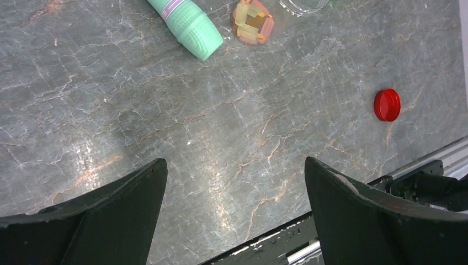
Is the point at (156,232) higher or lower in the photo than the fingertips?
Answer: Lower
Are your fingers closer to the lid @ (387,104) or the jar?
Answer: The jar
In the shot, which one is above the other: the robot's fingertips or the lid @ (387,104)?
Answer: The lid @ (387,104)
